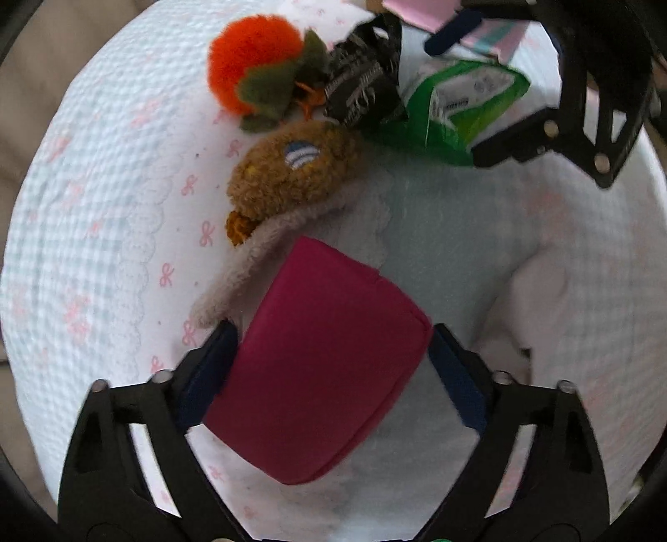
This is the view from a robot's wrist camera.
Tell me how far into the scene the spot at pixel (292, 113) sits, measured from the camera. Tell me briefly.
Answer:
Roughly 148 mm.
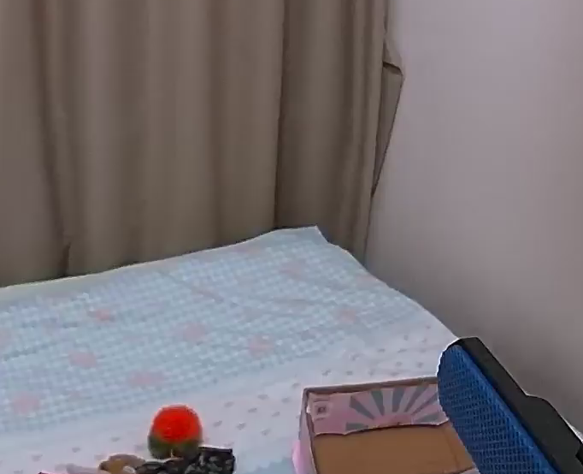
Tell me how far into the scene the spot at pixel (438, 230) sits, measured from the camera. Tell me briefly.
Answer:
Roughly 1124 mm.
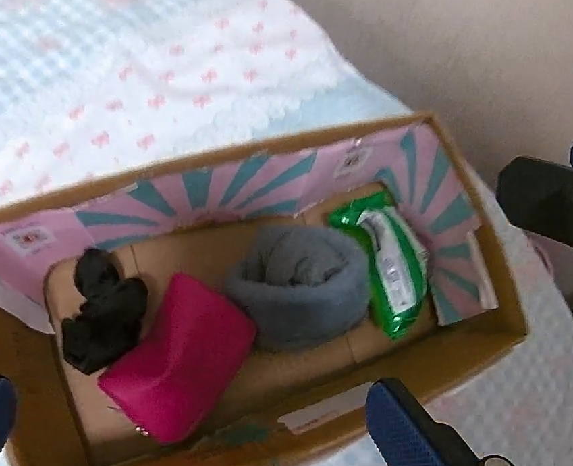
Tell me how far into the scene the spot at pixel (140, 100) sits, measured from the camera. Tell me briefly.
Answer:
Roughly 337 mm.
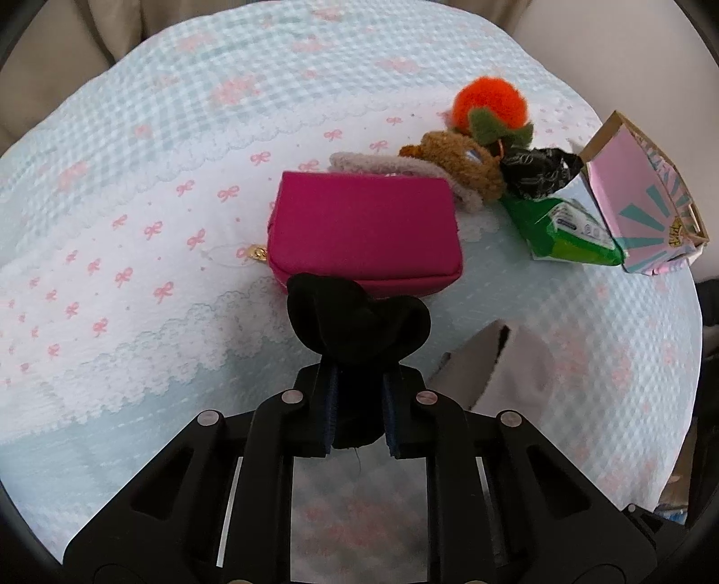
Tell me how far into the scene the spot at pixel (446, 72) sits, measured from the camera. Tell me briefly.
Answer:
Roughly 273 mm.
